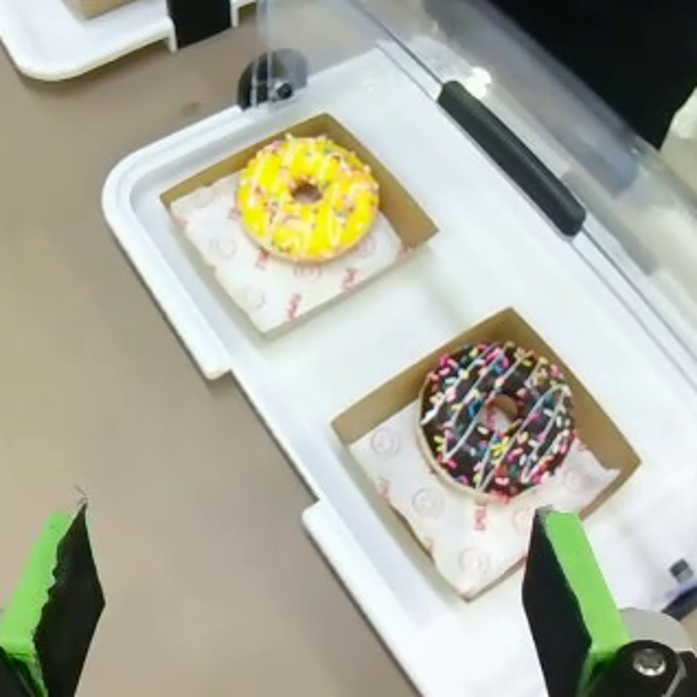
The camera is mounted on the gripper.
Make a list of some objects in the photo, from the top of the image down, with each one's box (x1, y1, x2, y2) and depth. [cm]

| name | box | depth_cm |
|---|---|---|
| brown cardboard tray | [160, 112, 438, 324] | 52.7 |
| yellow donut | [237, 136, 379, 263] | 52.6 |
| brown cardboard tray | [333, 309, 640, 517] | 45.5 |
| chocolate donut | [421, 342, 574, 500] | 44.4 |

